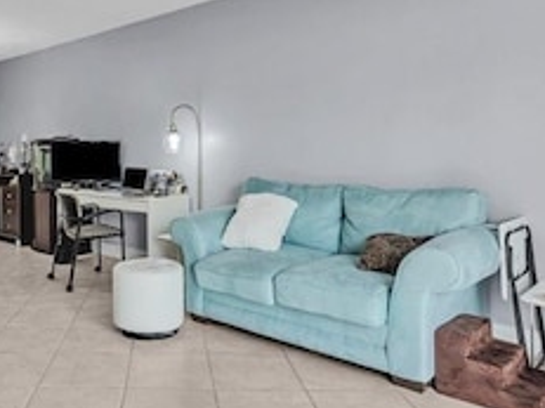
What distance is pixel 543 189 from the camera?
359cm

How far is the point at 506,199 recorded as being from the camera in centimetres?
372

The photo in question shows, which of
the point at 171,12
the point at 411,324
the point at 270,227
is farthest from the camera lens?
the point at 171,12

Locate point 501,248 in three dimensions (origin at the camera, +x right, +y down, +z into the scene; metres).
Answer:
(1.13, 0.21, 3.38)

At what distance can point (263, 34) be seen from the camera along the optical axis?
459 cm

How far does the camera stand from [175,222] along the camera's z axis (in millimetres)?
3969

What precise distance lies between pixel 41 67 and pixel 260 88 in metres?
3.44

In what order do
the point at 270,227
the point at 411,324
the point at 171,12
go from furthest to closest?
the point at 171,12 → the point at 270,227 → the point at 411,324

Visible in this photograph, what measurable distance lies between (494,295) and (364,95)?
58.7 inches

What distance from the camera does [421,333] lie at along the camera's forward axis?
3.05 meters

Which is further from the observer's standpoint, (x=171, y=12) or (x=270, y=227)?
(x=171, y=12)

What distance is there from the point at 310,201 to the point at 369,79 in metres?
0.95

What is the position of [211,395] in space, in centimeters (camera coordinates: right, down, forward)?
(-34, 92, 285)

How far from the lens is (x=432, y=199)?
3.74m

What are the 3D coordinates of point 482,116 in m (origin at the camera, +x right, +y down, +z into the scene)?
(1.18, -0.55, 3.74)

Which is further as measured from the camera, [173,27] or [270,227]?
[173,27]

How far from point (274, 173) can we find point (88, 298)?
1796 mm

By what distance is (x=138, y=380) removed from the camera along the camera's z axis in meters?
2.92

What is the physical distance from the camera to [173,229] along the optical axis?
3.94 m

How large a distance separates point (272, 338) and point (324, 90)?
1858 mm

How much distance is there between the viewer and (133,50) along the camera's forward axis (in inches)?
217

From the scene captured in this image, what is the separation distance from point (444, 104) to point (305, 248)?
1281mm

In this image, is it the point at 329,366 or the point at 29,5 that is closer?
the point at 329,366
